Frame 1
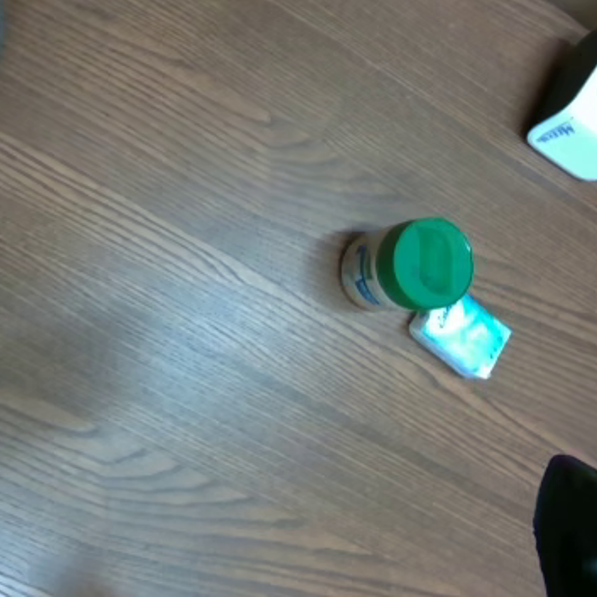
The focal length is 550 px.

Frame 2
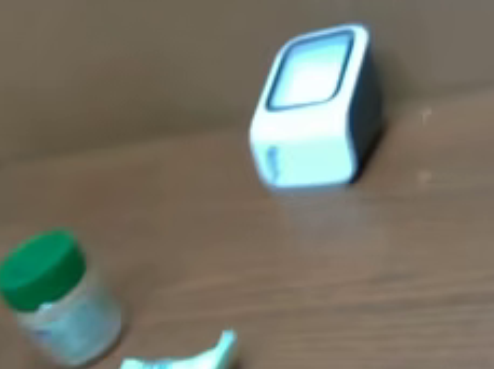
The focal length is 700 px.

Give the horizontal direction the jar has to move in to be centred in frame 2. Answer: right
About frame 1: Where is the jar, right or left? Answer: right
